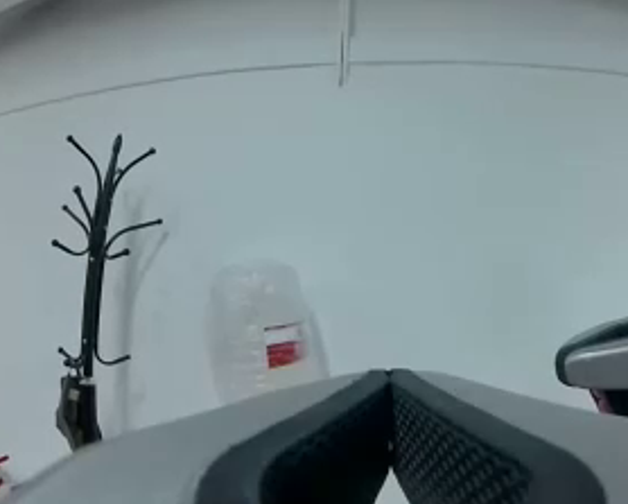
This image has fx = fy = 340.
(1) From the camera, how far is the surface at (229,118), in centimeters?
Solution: 128.6
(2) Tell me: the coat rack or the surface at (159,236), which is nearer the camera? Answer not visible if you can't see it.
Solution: coat rack
